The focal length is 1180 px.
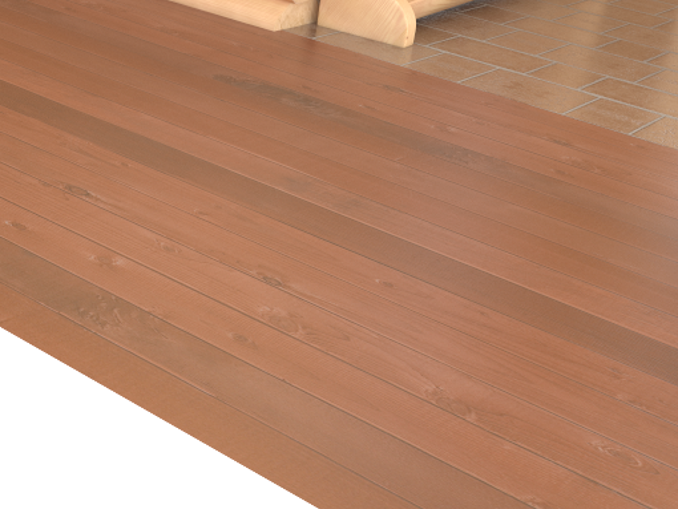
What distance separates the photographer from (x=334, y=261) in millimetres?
3537

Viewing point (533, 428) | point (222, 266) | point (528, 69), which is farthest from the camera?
point (528, 69)

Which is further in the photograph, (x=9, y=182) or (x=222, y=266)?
(x=9, y=182)

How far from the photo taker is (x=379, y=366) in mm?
3010

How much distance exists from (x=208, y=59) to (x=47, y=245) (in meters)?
2.13

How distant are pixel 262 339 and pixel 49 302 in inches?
22.4

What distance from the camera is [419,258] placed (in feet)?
12.0

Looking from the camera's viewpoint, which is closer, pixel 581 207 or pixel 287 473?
pixel 287 473

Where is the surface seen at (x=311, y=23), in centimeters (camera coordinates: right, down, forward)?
(-14, -120, 613)

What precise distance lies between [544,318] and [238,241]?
92 centimetres

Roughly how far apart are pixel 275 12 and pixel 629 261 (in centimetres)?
267

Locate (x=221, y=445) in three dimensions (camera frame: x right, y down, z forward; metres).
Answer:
(-0.26, 0.42, 2.58)

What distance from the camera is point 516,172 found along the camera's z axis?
448 centimetres

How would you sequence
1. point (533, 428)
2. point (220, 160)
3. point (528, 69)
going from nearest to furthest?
point (533, 428) < point (220, 160) < point (528, 69)

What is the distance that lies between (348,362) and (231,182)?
117cm

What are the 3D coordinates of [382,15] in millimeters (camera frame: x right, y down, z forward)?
(211, -1189, 5913)

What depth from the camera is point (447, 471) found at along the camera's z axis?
264 centimetres

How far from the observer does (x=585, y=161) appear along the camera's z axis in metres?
4.70

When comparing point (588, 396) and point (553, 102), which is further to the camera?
point (553, 102)

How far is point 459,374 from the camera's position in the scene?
120 inches

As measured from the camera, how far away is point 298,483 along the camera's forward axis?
251 centimetres

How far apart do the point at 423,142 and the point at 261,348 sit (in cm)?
185

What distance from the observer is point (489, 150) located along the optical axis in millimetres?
4658
